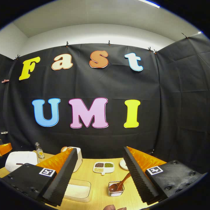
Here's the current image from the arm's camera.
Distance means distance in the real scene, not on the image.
What distance separates point (98,111) from point (82,125)?
Answer: The actual distance between point (98,111) and point (82,125) is close to 20.4 cm.
If I'm looking through this camera, how far away is point (82,125)?
Answer: Point (82,125) sits 83.1 cm from the camera.
How far does point (62,59) lie from the point of view of this shot?
Answer: The z-distance from the camera to point (62,59) is 84.7 cm.
How much distance separates the camera from point (46,98)?
Answer: From the lens, point (46,98) is about 80.2 cm away.
